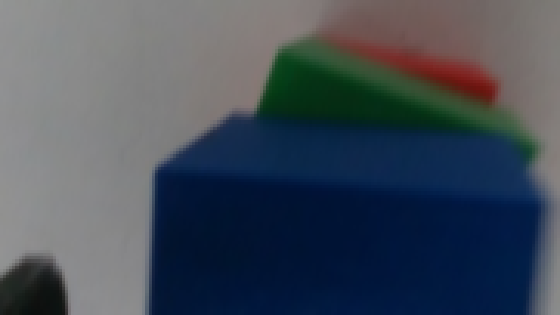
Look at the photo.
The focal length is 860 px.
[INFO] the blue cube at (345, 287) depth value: 137 millimeters
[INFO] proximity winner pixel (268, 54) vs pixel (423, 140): pixel (423, 140)
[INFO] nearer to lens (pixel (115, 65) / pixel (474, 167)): pixel (474, 167)
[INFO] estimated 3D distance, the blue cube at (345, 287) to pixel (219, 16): 133 millimeters
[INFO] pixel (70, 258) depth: 270 millimeters
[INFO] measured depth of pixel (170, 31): 254 millimeters
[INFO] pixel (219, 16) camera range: 251 millimeters
